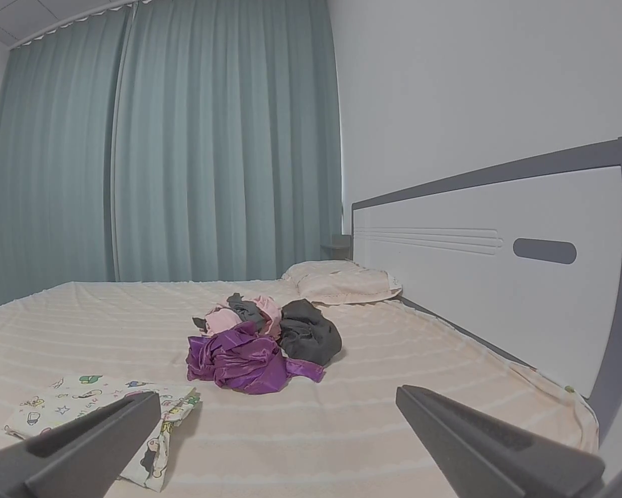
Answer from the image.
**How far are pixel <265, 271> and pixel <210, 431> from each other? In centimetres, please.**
about 154.2 cm

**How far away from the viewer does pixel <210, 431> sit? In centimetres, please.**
about 33.0 cm

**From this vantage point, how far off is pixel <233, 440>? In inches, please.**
about 12.4 in

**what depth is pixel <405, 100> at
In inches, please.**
about 38.8 in

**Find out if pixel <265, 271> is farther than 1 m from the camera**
yes

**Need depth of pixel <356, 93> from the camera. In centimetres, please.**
about 150.4 cm

